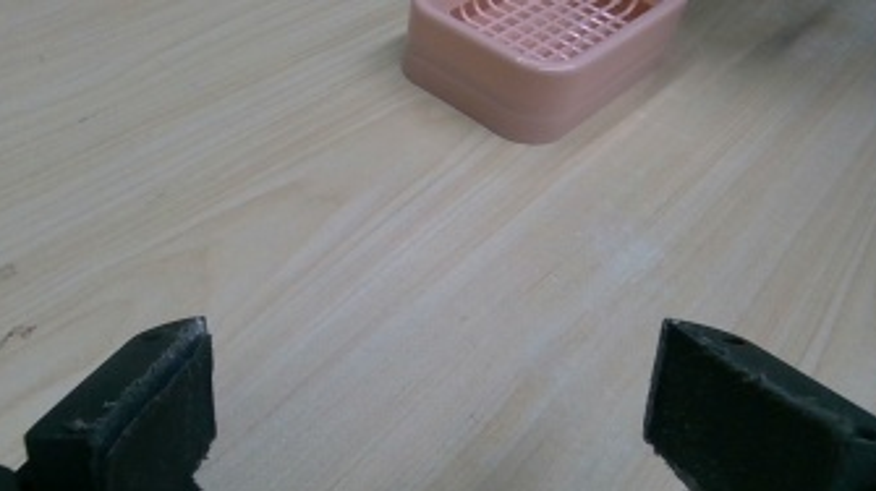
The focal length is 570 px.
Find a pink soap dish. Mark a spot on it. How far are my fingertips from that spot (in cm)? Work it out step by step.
Where the fingertips would meet: pixel (430, 351), depth: about 11.4 cm
Pink soap dish: pixel (526, 61), depth: about 22.0 cm
Forward = object depth - fingertip depth = 22.0 - 11.4 = 10.6 cm
Right of the fingertips: about 4.7 cm
Down from the fingertips: about -10.6 cm
Straight-line distance = sqrt(forward^2 + right^2 + down^2) = sqrt(10.6^2 + 4.7^2 + (-10.6)^2) = 15.7 cm
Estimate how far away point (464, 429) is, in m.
0.168
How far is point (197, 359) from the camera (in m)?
0.088
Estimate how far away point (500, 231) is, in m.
0.214
